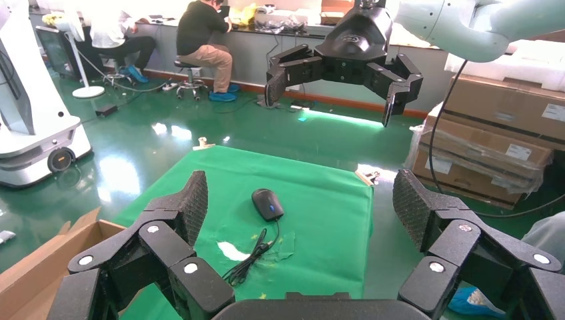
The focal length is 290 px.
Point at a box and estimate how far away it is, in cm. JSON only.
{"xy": [512, 109], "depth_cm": 156.5}
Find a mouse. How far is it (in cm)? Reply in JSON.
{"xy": [264, 197], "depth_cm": 74.8}
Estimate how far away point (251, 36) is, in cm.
331.2
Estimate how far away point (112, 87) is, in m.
3.70
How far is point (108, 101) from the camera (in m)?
3.32
